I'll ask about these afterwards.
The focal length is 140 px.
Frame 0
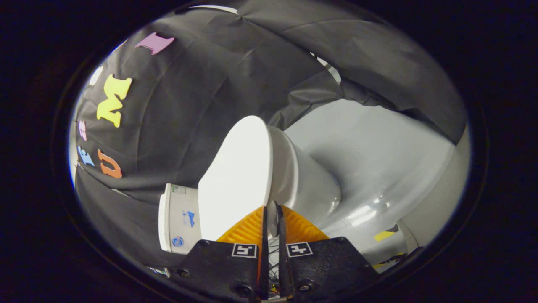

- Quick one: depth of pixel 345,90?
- 614 millimeters
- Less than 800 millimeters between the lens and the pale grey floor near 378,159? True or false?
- true
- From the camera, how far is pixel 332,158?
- 611 millimeters
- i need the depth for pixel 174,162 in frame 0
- 882 millimeters
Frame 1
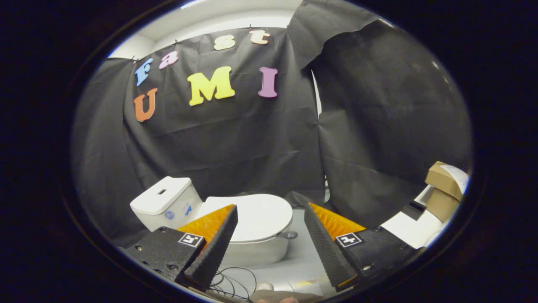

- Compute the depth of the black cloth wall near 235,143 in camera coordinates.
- 1084 millimeters
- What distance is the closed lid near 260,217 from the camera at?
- 510 millimeters
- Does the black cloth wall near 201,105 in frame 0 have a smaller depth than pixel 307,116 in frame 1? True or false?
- true
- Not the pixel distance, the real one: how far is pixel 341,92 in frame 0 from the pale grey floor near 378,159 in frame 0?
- 503 millimeters
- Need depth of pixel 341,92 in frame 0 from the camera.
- 655 millimeters
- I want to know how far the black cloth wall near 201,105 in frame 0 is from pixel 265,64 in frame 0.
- 503 millimeters
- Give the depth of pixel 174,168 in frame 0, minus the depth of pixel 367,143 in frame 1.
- 329 millimeters
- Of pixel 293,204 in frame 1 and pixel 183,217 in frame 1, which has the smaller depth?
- pixel 183,217 in frame 1
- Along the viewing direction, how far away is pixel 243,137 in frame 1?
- 1083 millimeters
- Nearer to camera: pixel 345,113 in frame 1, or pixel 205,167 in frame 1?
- pixel 345,113 in frame 1
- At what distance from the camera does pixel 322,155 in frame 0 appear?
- 664 millimeters
